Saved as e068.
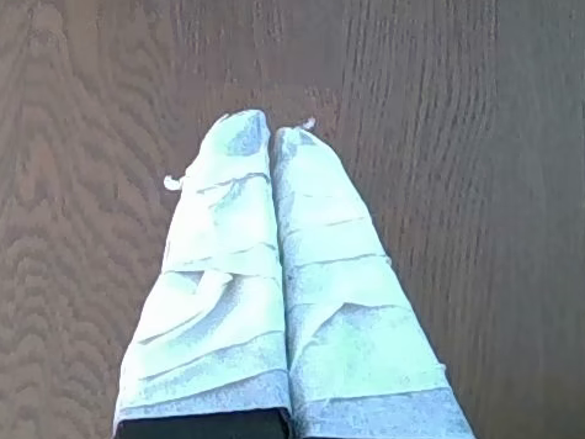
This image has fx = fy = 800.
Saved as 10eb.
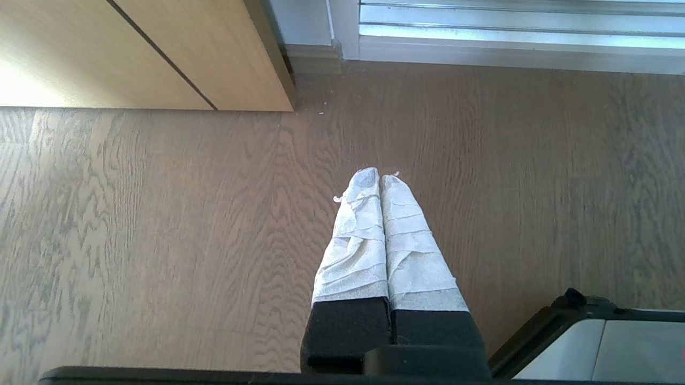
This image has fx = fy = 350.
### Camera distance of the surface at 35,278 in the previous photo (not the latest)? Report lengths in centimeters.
62.3

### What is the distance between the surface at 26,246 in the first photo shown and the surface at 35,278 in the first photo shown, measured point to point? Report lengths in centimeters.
2.7

